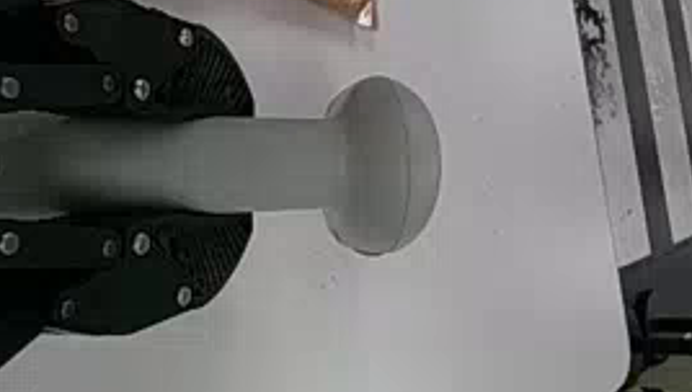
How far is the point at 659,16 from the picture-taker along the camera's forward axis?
3055 mm

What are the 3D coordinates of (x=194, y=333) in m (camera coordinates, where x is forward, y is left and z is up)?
(0.271, 0.067, -0.062)

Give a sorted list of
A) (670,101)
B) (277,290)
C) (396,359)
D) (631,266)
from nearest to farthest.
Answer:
(277,290) → (396,359) → (631,266) → (670,101)

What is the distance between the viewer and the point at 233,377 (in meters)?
0.282

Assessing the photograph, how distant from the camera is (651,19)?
116.35 inches

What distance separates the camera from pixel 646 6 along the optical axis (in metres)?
2.936

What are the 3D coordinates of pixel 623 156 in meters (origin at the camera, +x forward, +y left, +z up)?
(2.448, -1.289, 0.183)

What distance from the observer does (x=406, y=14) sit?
1.294ft

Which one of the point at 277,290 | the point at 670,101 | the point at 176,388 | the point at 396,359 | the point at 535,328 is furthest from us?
the point at 670,101

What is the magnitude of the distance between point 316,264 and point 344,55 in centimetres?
13.1

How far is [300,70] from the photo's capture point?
1.075 ft

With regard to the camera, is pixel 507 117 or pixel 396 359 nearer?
pixel 396 359

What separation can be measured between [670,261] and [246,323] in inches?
115.64

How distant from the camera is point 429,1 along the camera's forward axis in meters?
0.414

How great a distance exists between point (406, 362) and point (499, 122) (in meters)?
0.212

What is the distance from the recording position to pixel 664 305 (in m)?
2.560

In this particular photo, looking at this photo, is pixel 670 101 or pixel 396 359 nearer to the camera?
pixel 396 359

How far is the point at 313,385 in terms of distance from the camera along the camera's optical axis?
310 millimetres

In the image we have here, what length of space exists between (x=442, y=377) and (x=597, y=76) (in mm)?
2351

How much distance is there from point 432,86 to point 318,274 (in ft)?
0.553

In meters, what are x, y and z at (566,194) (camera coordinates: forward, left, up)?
(0.513, -0.211, 0.001)

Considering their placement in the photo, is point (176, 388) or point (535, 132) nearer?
point (176, 388)

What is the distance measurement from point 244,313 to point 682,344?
2145 mm
